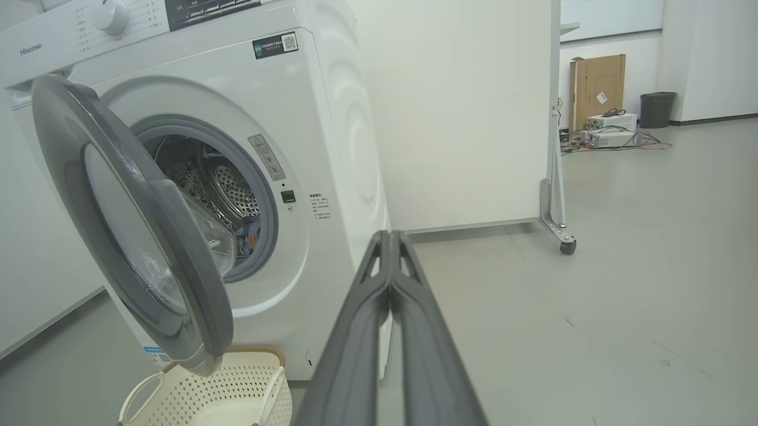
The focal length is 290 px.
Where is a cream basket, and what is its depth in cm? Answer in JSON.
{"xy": [237, 390], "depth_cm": 66.7}
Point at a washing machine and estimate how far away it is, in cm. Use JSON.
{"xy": [331, 148], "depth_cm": 46.6}
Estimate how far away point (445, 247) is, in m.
1.211
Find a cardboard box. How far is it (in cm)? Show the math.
Position in the image: (598, 83)
Opposite edges: (569, 93), (623, 94)
Apparent span = sqrt((623 - 569)^2 + (94 - 93)^2) = 54 px
Actual span ≈ 51.9 cm
Depth = focal length * actual span / apparent span = 290 * 51.9 / 54 = 278.7 cm
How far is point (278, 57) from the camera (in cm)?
40.0
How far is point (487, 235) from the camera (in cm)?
123.6
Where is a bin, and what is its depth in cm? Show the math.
Position in the image: (656, 109)
Opposite edges: (640, 109), (671, 111)
Apparent span = sqrt((671 - 640)^2 + (111 - 109)^2) = 31 px
Actual span ≈ 29.1 cm
Depth = focal length * actual span / apparent span = 290 * 29.1 / 31 = 272.2 cm
